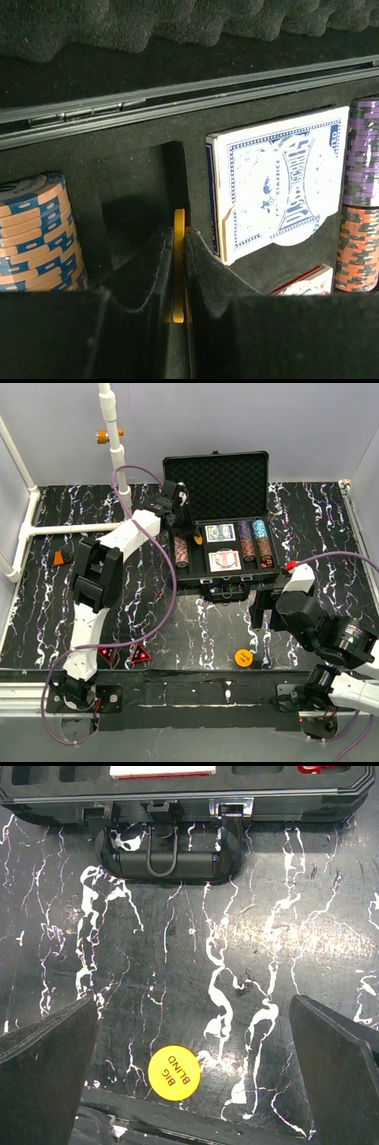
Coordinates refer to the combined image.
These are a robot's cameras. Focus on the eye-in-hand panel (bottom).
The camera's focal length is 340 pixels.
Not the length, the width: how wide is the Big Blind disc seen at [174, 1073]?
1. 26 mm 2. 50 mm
2
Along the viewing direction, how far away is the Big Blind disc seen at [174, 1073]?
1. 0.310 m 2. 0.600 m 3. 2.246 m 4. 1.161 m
1
